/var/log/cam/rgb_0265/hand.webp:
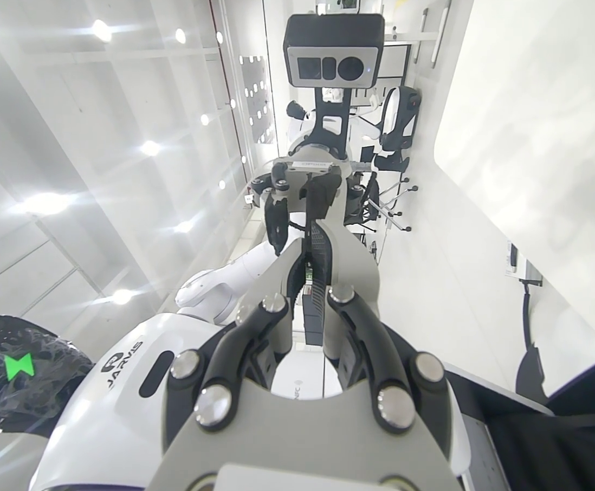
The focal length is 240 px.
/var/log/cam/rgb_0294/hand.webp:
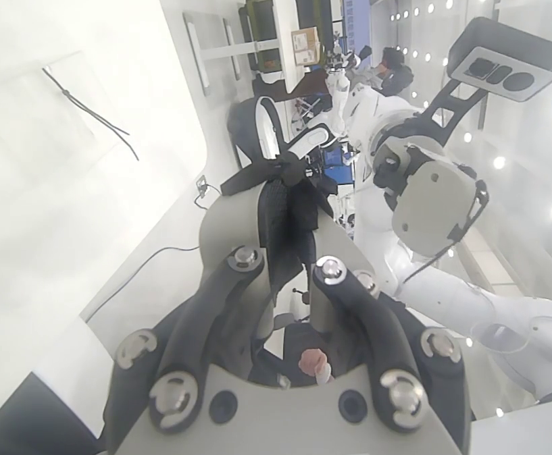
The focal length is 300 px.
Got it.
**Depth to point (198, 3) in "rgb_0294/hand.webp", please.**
191 cm from the camera.

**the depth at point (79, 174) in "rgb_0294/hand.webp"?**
34 cm or so.

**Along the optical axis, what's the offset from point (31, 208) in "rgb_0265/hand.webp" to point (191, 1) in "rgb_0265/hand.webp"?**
Around 157 cm, I think.

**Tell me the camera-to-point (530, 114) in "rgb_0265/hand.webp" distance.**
Roughly 30 cm.

